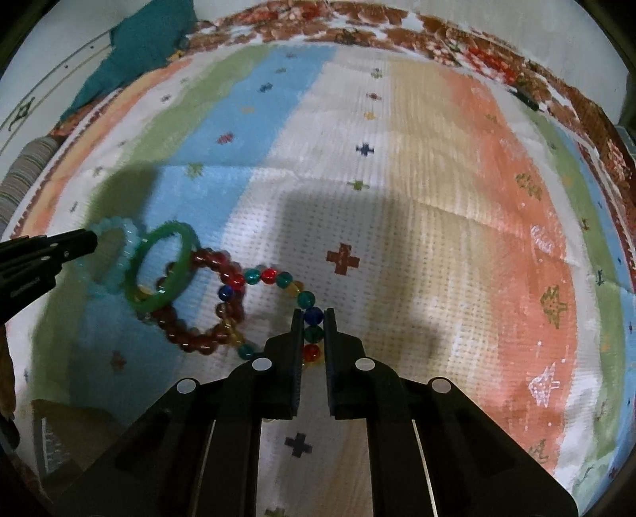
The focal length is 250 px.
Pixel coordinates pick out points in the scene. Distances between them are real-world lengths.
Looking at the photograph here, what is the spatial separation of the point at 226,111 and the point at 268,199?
169 mm

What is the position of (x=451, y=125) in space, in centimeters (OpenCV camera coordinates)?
(15.7, -15.8, 22.4)

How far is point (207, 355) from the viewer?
0.131 m

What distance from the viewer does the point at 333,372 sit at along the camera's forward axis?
78 mm

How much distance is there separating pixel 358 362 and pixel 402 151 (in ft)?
0.618

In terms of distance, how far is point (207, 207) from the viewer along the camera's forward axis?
0.175 meters

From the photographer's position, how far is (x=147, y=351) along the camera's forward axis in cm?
13.2

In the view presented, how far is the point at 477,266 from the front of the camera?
14.8cm

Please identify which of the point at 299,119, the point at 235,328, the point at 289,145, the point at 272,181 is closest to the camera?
the point at 235,328

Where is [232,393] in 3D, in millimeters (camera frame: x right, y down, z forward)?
(-26, 40, 63)

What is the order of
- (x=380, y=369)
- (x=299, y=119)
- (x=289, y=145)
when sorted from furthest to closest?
(x=299, y=119) → (x=289, y=145) → (x=380, y=369)

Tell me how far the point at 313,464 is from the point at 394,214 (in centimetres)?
16.7

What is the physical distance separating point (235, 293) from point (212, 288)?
18 mm

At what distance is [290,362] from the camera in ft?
0.268

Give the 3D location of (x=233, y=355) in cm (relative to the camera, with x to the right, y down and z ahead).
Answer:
(-4.9, 5.6, 13.0)

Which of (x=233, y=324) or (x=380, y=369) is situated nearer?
(x=380, y=369)

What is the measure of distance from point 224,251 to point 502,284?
20.1 cm

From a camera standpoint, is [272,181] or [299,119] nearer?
[272,181]

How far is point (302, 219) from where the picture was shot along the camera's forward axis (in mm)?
163

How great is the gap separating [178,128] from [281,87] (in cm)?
14.3

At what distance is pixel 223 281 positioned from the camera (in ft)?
0.487

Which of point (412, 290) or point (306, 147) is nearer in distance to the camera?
point (412, 290)

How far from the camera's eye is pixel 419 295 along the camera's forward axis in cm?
14.1
